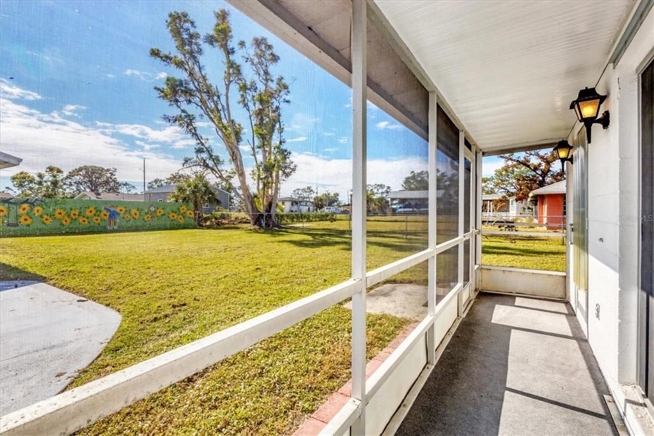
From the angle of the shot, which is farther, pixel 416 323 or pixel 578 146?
pixel 578 146

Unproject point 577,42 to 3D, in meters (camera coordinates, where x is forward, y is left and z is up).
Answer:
(2.11, -1.75, 1.22)

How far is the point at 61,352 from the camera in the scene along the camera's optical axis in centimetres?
61

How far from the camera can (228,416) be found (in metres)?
1.08

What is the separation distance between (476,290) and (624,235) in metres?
3.30

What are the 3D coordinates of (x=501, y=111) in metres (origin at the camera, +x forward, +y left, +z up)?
(3.44, -1.98, 1.21)

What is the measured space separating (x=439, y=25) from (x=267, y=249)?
69.3 inches

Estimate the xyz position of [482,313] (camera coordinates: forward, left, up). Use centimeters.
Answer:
(414, -213, -131)

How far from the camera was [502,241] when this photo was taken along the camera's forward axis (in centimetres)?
661

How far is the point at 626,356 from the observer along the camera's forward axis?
206 cm

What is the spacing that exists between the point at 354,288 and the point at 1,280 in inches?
49.2

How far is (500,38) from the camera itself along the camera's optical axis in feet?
6.70

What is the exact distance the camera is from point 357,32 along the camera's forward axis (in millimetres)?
1570

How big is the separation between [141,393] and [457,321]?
3814 millimetres

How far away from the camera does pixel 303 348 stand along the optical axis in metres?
1.57

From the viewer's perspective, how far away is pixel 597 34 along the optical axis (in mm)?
2004

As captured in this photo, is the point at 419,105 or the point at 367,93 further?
the point at 419,105

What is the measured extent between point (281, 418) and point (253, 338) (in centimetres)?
53

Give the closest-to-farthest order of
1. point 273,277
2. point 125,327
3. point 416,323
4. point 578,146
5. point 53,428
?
point 53,428 → point 125,327 → point 273,277 → point 416,323 → point 578,146

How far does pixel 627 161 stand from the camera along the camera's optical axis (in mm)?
1999

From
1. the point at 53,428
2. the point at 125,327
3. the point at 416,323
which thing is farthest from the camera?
the point at 416,323

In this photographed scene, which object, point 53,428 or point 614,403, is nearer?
point 53,428

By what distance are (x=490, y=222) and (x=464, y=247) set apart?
341 cm
